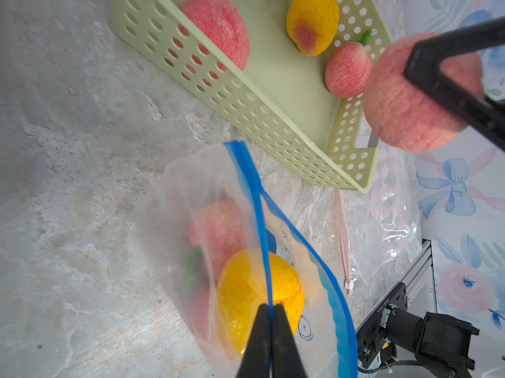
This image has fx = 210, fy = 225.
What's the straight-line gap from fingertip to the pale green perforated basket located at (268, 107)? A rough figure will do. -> Around 0.14 metres to the pale green perforated basket located at (268, 107).
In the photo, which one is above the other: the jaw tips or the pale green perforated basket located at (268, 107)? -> In the photo, the pale green perforated basket located at (268, 107) is above the jaw tips.
